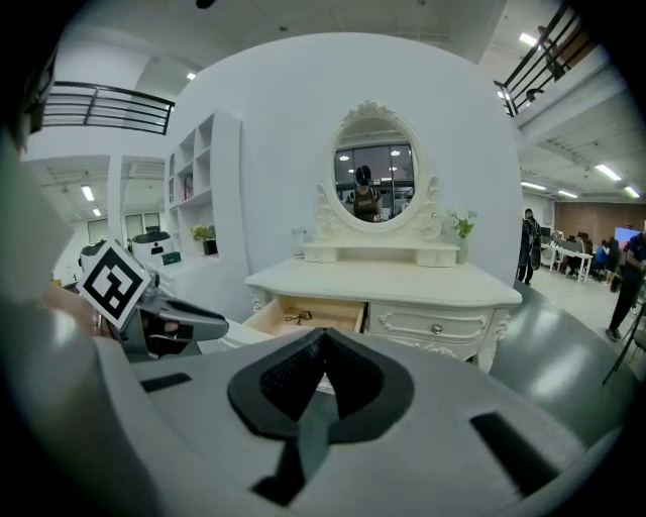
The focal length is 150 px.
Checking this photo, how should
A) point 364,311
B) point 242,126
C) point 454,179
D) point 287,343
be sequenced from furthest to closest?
point 242,126 > point 454,179 > point 364,311 > point 287,343

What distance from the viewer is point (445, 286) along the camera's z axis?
41.1 cm

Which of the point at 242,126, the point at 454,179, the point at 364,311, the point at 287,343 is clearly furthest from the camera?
the point at 242,126

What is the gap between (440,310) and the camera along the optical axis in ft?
1.144

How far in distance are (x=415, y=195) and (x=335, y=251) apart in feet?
1.593

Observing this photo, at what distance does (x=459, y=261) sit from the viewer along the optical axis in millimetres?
580

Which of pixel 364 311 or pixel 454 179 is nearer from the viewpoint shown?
pixel 364 311

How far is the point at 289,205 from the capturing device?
93.0cm

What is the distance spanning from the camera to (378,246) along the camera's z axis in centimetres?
66.1

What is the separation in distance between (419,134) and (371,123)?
257mm

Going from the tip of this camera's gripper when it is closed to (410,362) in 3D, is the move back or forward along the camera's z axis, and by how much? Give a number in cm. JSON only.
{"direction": "back", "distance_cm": 4.8}

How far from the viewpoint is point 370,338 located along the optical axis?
3.51 inches

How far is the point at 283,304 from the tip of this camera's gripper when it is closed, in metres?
0.504

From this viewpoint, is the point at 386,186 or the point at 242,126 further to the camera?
the point at 242,126

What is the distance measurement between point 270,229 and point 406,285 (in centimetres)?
91.2

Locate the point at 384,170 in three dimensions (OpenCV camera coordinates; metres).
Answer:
(0.301, -0.436, 0.708)

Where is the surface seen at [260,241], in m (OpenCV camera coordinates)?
(-0.489, -0.087, 1.079)

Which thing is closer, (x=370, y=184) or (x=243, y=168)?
(x=370, y=184)

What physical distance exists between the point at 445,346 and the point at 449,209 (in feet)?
1.936

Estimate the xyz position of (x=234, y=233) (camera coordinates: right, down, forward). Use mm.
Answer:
(-690, -149, 1036)

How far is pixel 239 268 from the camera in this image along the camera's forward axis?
108.8cm

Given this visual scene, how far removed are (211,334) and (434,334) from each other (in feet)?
1.750

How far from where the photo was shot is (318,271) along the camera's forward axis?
0.648 meters

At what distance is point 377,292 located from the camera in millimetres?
426

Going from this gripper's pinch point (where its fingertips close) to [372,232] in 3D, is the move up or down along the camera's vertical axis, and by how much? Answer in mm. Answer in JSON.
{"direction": "up", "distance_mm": 159}

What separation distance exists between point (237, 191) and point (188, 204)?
0.604m

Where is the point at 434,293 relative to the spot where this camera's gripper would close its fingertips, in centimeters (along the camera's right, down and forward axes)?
(32.2, 6.3, 27.5)
